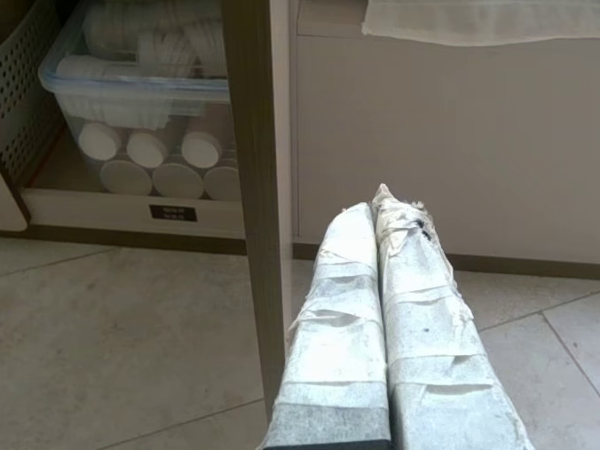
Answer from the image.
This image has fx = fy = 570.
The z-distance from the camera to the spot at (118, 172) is 90 cm.
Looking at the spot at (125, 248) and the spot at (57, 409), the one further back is the spot at (125, 248).
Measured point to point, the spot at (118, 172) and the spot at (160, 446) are 41 cm apart.
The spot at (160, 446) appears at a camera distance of 75 cm.
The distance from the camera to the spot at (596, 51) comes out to 64 cm.
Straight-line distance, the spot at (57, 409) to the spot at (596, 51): 82 cm.
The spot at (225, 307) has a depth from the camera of 90 cm.
